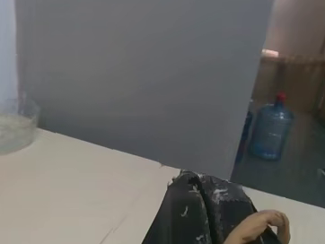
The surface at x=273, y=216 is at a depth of 7.7 cm.
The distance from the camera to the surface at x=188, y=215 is 7.0 cm.
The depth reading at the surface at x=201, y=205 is 7.5 cm.
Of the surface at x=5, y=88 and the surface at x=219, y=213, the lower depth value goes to the surface at x=219, y=213.
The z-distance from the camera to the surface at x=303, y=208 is 60.7 cm.
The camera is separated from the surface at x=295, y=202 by 62.2 cm.
